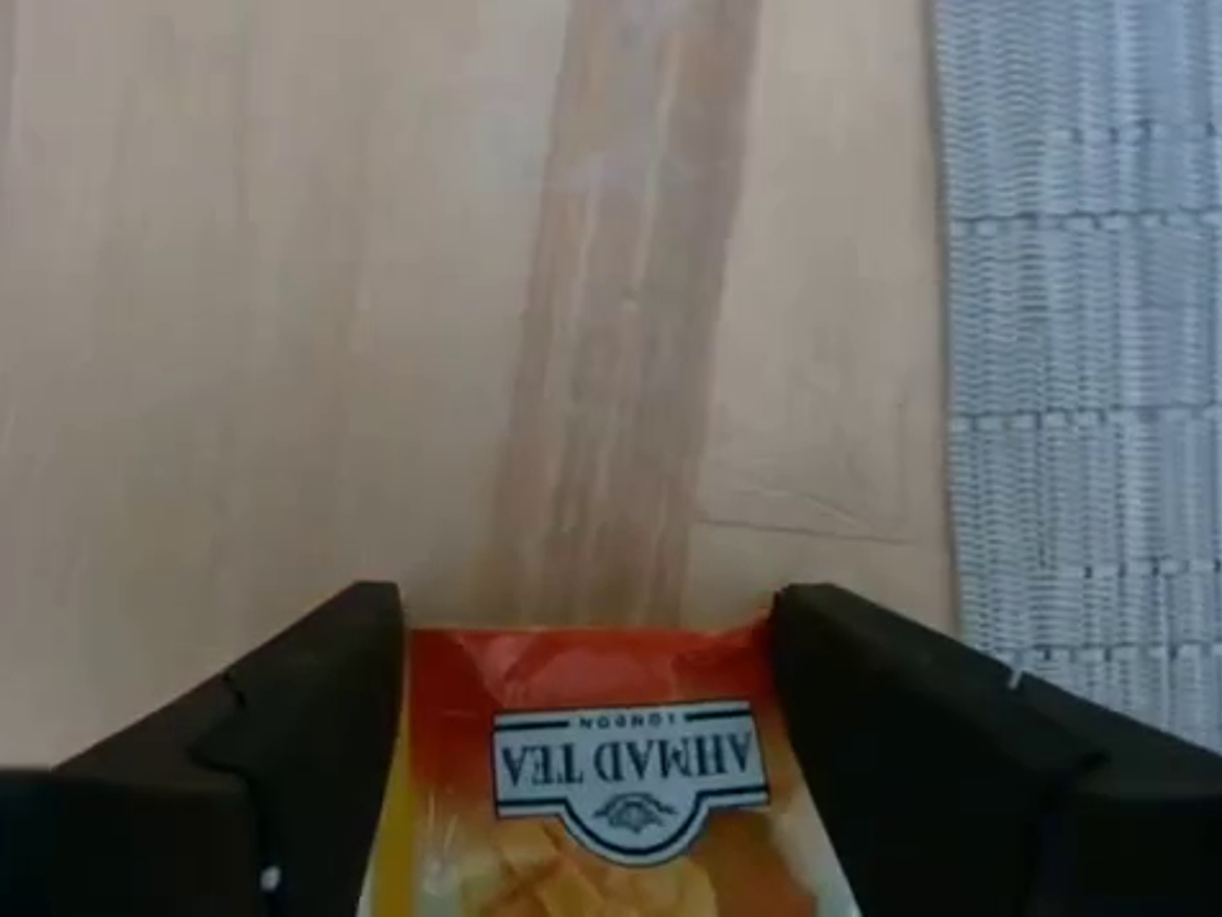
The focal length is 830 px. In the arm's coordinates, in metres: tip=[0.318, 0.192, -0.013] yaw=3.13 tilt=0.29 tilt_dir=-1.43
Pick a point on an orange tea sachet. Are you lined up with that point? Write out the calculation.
Orange tea sachet: pixel (619, 761)
Spot straight below the gripper: (590, 599)
Offset right in the picture ~ 0.003 m
Offset up in the picture ~ -0.015 m
Picture right, in the arm's axes = (cos(yaw), sin(yaw)) = (cos(3.13), sin(3.13)) = (-1.000, 0.012)
Picture up, in the arm's axes = (-sin(yaw), cos(yaw)) = (-0.012, -1.000)
Move = offset right * picture right + offset up * picture up = 0.003 * (-1.000, 0.012) + (-0.015) * (-0.012, -1.000) = (-0.003, 0.015) m
Target = tip + move = (0.318, 0.192) + (-0.003, 0.015) = (0.315, 0.207) m
Distance to move = sqrt((-0.003)**2 + 0.015**2) = 0.015 m
Lined up (within 0.02 m)? 0.015 < 0.02, so yes
